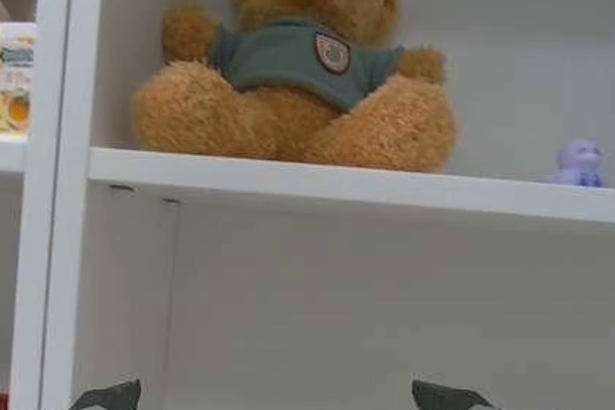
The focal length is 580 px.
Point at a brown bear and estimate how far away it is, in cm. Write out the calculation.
Position in the image: (297, 85)
Opposite edges: (164, 41), (443, 63)
Size in the image = sqrt((443 - 164)^2 + (63 - 41)^2) = 280 px
Physical size ≈ 22.3 cm
Distance from the camera = focal length * physical size / size in the image = 580 * 22.3 / 280 = 46.2 cm
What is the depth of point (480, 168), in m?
0.542
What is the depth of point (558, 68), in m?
0.533
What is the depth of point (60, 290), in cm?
33.8
